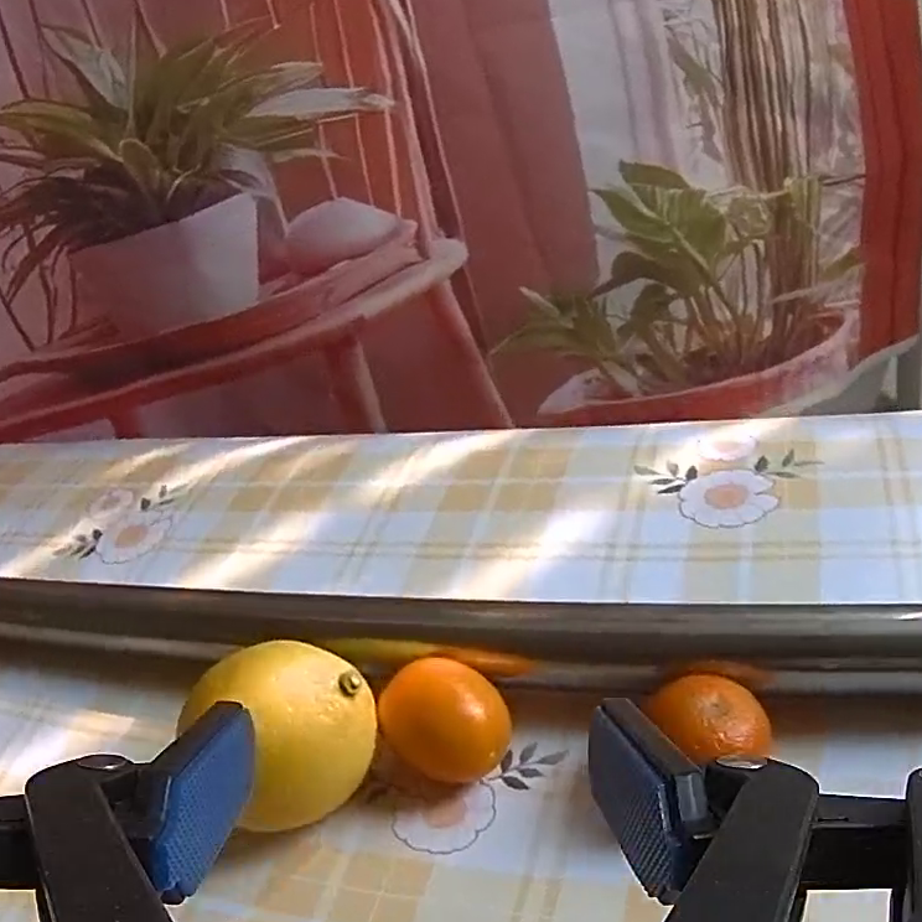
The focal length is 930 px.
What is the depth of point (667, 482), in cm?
36.0
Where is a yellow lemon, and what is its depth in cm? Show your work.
Position in the image: (307, 699)
Opposite edges: (239, 651), (336, 808)
Apparent span = √((336 − 239)² + (808 − 651)²) = 185 px
Actual span ≈ 5.2 cm
Depth = focal length × actual span / apparent span = 930 × 5.2 / 185 = 26.1 cm
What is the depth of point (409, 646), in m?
0.287
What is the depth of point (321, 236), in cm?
66.5
